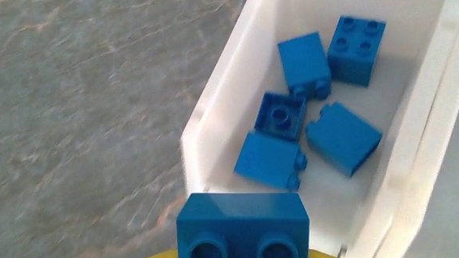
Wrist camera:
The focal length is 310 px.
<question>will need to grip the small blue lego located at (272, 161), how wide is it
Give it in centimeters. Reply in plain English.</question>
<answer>The span of the small blue lego located at (272, 161) from edge to edge is 3.1 cm.</answer>
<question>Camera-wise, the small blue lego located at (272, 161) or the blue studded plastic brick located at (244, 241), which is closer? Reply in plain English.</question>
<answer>Comparing how far the small blue lego located at (272, 161) and the blue studded plastic brick located at (244, 241) are from the camera, the nearer is the blue studded plastic brick.</answer>
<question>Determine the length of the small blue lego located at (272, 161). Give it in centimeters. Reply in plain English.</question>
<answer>The longest measurement of the small blue lego located at (272, 161) is around 4.4 cm.</answer>
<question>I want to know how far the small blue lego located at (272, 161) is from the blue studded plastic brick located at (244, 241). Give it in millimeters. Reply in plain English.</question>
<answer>A string stretched from the small blue lego located at (272, 161) to the blue studded plastic brick located at (244, 241) would measure 141 mm.</answer>
